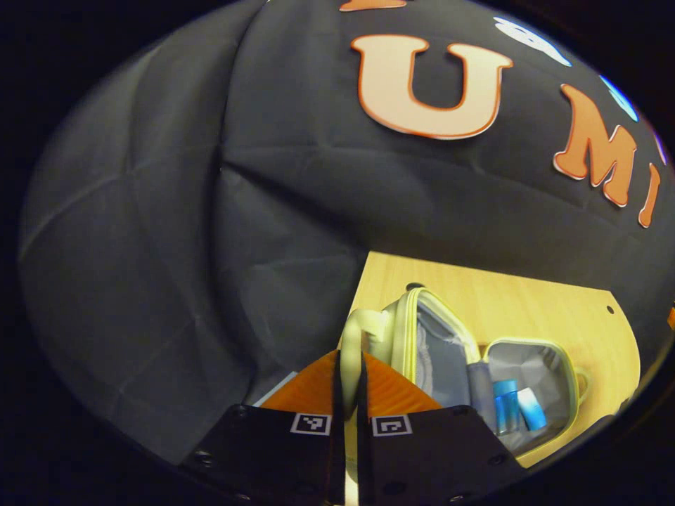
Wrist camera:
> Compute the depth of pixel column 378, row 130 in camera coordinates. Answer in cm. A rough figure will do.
42 centimetres
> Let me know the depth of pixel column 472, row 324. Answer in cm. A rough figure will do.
45 centimetres
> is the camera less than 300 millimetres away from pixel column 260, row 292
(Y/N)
N
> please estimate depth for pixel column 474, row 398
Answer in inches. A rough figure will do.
5 inches
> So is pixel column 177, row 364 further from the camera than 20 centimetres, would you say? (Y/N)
Y
